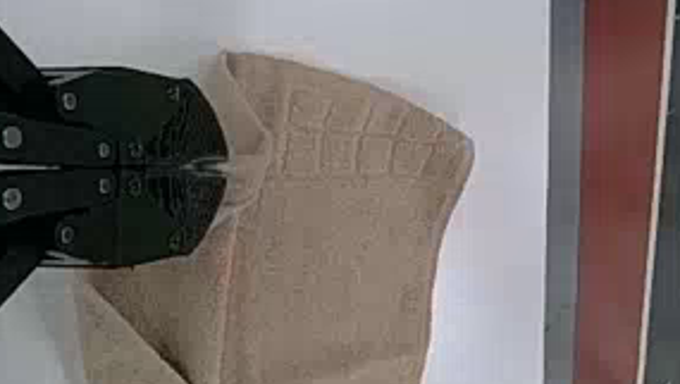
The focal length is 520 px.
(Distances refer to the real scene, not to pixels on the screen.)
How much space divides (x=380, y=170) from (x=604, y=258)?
250.9 cm

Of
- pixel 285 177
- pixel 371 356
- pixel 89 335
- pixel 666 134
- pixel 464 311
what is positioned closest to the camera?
pixel 89 335

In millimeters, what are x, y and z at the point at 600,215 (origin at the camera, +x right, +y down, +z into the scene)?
(1246, 117, 2357)

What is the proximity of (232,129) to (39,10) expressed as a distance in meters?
0.105

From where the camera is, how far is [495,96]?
1.450ft

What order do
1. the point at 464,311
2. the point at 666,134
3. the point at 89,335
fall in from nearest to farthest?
the point at 89,335 < the point at 464,311 < the point at 666,134

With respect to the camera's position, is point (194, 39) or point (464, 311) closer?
point (194, 39)

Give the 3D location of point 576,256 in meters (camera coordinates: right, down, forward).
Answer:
(1.089, 0.300, 2.289)

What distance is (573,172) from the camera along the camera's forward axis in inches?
83.90

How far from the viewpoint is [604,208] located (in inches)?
93.66

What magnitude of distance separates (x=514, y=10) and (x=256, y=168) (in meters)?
0.279

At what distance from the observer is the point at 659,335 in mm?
3260

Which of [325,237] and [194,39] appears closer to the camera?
[194,39]

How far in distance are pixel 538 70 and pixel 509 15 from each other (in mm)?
69

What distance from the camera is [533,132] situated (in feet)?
1.593

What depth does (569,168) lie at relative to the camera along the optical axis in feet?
6.869

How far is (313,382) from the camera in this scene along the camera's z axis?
376 mm

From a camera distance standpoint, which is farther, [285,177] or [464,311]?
[464,311]

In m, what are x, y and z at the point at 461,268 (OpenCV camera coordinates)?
(0.112, 0.070, 0.466)

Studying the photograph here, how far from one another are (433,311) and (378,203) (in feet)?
0.434

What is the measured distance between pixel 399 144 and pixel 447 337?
0.203m

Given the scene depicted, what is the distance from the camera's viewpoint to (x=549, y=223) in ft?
6.852

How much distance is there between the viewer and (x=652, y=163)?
8.684 ft
